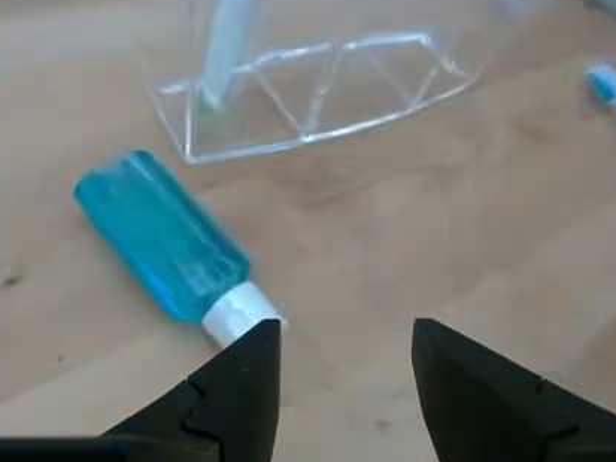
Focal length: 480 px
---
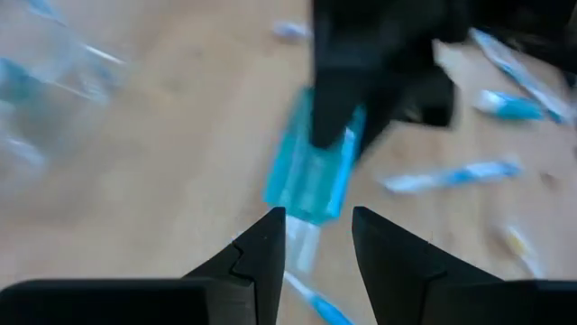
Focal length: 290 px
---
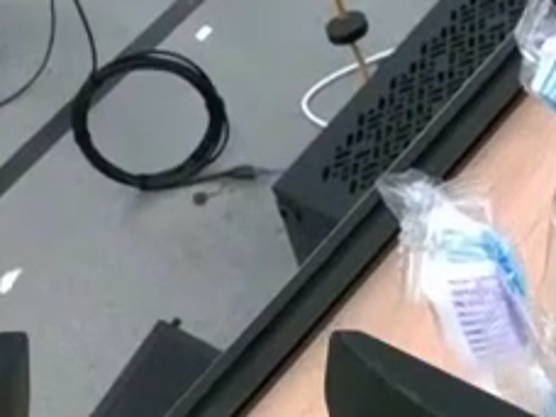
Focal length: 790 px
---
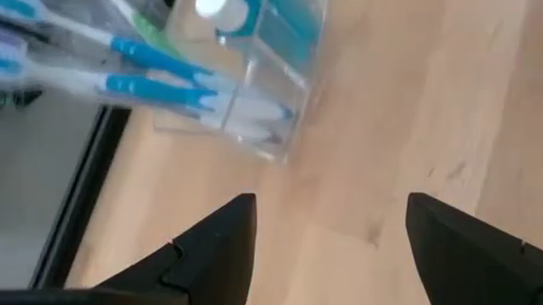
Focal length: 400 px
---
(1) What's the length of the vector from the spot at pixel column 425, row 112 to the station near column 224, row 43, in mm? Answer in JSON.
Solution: {"estimate_mm": 130}
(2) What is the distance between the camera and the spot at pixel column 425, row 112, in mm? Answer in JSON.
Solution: {"estimate_mm": 238}
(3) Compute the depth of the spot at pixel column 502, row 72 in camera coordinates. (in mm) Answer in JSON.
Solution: {"estimate_mm": 221}
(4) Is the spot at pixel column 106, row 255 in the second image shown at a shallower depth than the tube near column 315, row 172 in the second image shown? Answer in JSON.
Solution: {"estimate": false}
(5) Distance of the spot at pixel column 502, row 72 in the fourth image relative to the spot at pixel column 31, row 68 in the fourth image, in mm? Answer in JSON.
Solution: {"estimate_mm": 247}
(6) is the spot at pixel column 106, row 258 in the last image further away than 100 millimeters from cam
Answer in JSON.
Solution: {"estimate": true}
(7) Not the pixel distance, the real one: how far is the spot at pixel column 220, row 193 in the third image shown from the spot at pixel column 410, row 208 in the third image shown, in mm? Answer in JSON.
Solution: {"estimate_mm": 1346}
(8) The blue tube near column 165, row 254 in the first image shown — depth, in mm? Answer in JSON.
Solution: {"estimate_mm": 161}
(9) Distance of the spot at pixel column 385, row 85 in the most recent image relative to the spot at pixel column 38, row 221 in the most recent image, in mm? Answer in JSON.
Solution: {"estimate_mm": 1981}
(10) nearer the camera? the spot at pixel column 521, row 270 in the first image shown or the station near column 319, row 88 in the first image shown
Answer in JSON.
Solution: {"estimate": "spot at pixel column 521, row 270 in the first image shown"}
